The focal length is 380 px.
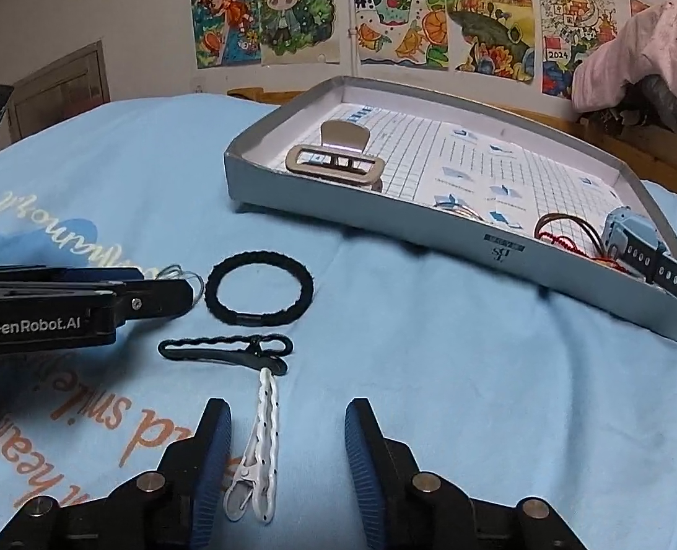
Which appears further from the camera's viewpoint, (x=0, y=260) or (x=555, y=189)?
(x=555, y=189)

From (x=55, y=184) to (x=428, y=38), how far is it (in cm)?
105.0

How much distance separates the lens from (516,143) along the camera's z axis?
0.381 meters

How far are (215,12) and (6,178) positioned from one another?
1.097m

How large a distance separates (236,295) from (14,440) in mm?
129

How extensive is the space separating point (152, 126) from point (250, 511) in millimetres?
350

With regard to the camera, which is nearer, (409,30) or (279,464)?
(279,464)

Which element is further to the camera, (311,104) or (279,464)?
(311,104)

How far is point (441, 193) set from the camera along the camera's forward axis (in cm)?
27.3

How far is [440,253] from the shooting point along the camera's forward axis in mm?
230

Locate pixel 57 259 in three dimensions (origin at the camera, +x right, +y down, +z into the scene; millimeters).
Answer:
(-178, -14, 197)

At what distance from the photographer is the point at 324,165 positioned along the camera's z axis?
0.783ft

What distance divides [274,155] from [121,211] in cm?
12.8

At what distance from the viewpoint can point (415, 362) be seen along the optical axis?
155 millimetres

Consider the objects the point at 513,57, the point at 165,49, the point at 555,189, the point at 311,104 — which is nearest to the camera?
the point at 555,189

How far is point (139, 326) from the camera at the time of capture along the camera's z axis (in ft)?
0.553

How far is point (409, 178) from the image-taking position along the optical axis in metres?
0.285

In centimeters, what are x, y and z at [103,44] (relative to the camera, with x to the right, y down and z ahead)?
(-90.8, -99.2, 113.9)

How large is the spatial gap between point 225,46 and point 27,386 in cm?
127.8

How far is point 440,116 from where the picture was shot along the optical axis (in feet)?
1.312

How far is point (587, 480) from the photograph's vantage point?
0.102 m

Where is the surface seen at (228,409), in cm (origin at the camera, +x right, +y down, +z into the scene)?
(-3.6, 4.4, 11.7)

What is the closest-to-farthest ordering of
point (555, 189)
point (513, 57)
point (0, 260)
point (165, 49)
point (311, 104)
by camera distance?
point (0, 260), point (555, 189), point (311, 104), point (513, 57), point (165, 49)
